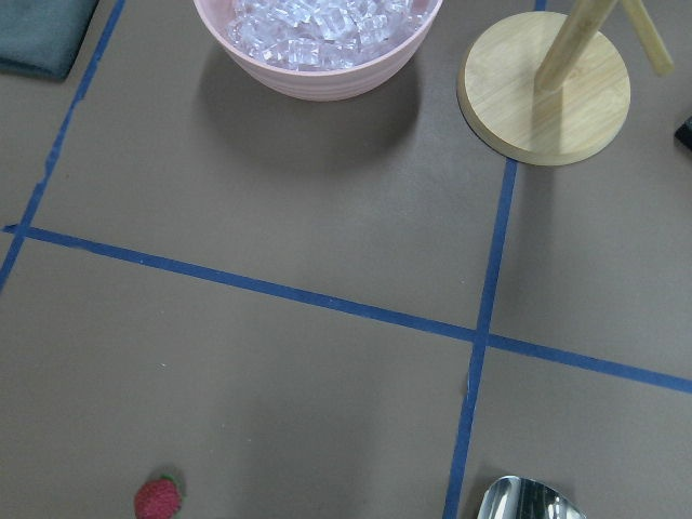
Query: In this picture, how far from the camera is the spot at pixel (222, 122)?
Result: about 46.0 cm
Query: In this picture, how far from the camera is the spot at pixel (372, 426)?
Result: about 38.9 cm
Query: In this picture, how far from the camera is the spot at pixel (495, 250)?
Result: about 42.3 cm
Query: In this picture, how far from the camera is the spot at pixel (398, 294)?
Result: about 41.5 cm
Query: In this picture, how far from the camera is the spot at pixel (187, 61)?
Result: about 47.9 cm
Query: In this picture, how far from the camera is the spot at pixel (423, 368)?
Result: about 39.9 cm
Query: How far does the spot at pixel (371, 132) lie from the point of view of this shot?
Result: about 45.4 cm
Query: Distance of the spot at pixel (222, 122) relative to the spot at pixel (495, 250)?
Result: about 27.1 cm
